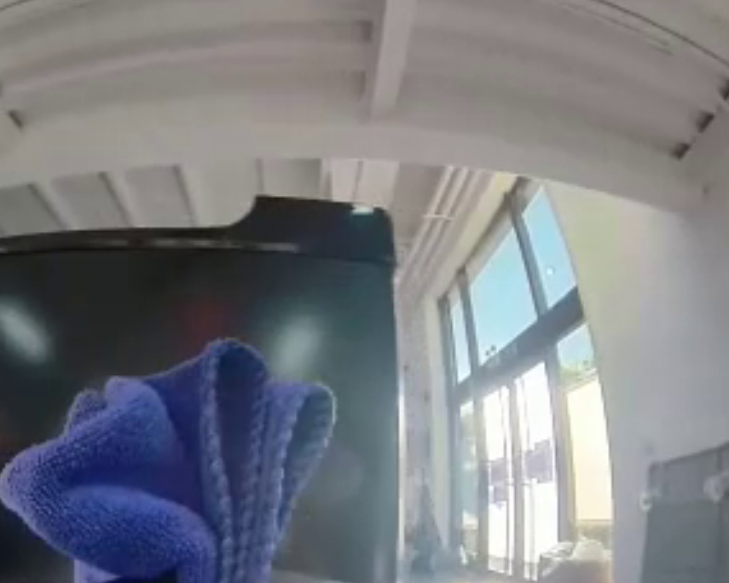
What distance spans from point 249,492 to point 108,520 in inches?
1.42

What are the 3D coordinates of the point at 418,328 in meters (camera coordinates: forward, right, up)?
(6.437, 0.861, -0.575)

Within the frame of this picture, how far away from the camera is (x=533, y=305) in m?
4.614

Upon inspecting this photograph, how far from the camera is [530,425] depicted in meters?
4.323

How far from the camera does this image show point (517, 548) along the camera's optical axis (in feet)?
12.783

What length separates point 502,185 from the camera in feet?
16.777

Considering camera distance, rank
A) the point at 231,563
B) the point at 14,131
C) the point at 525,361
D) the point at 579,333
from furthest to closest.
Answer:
the point at 525,361 > the point at 579,333 > the point at 14,131 > the point at 231,563

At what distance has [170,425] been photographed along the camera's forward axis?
0.282ft

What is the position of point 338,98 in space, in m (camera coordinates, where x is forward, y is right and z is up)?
(1.833, -0.078, 0.905)

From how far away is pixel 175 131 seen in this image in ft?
5.471

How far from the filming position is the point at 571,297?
3.919 meters

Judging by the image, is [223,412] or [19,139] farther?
[19,139]

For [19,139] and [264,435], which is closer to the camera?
[264,435]

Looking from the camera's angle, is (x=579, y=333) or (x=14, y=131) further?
(x=579, y=333)

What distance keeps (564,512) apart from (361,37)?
13.432ft

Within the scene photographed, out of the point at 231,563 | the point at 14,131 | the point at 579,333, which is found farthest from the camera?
the point at 579,333

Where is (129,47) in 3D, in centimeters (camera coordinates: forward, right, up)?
(146.5, -94.5, 117.9)

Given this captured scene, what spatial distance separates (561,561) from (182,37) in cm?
410.3

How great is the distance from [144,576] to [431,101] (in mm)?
2106

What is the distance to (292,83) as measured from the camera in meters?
1.818

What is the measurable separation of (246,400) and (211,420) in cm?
1.1

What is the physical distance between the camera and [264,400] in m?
0.095

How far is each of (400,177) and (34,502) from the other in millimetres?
5731
